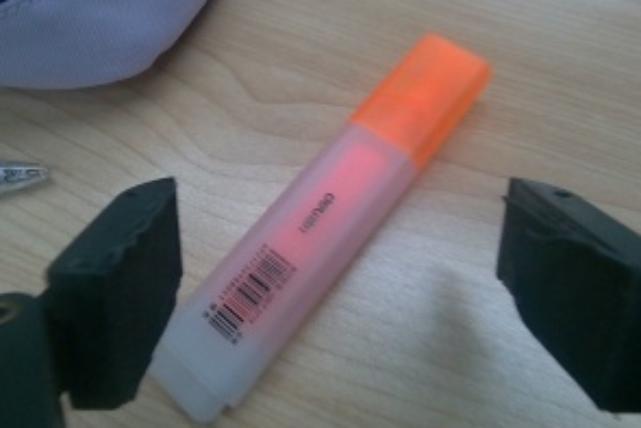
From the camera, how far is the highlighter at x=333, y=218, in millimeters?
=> 120 millimeters
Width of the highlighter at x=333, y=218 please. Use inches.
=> 0.9 inches
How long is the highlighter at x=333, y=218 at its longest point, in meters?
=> 0.122 meters
